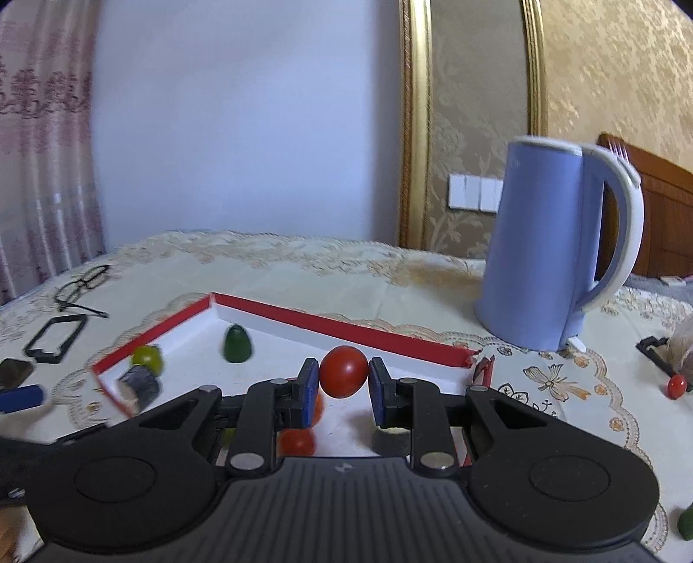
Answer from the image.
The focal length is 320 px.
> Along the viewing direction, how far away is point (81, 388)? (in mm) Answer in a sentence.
Along the camera's viewing axis, point (81, 388) is 244 mm out.
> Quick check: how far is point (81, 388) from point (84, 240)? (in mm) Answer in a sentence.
The Euclidean distance from point (81, 388) to point (84, 240) measures 1202 mm.
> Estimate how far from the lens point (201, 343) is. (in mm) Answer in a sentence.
Looking through the camera, point (201, 343) is about 335 mm away.
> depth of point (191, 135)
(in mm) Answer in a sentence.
The camera is separated from point (191, 135) by 922 mm.
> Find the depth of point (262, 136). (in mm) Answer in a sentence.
The distance from the camera to point (262, 136) is 904 mm.
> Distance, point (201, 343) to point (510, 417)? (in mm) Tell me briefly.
Straight-line distance, point (201, 343) to point (510, 417): 333 mm.
